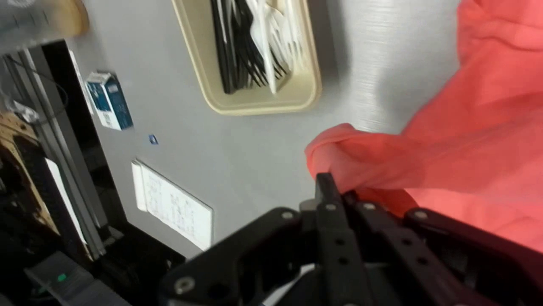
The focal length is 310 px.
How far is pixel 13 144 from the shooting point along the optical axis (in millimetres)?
1017

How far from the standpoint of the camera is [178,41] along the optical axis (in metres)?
0.421

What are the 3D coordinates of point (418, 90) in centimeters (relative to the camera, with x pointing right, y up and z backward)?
(13.4, 5.7, -28.3)

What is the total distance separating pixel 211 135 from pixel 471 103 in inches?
13.31

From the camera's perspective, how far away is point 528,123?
22.2 cm

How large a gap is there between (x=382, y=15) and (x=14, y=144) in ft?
3.938

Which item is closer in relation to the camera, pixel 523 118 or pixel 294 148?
pixel 523 118

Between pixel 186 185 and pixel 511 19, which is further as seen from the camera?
pixel 186 185

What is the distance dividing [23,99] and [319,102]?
0.864 meters

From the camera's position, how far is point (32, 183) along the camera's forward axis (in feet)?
3.580

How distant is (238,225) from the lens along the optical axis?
1.783 feet

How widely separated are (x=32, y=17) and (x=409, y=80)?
0.528 meters

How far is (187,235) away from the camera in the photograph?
2.190 feet

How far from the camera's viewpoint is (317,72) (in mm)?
285

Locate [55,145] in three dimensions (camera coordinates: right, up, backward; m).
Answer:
(-0.620, 0.024, -0.894)

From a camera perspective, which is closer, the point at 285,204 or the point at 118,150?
the point at 285,204

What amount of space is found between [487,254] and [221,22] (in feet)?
1.090

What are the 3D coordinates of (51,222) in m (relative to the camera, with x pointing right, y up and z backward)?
(-0.827, -0.259, -1.172)

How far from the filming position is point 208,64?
371 millimetres

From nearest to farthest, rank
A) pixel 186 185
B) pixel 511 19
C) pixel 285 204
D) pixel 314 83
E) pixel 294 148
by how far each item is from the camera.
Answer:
pixel 511 19 < pixel 314 83 < pixel 294 148 < pixel 285 204 < pixel 186 185

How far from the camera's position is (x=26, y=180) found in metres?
1.112

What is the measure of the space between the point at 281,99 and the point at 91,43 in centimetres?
40.1

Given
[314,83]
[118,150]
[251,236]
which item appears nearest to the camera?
[251,236]
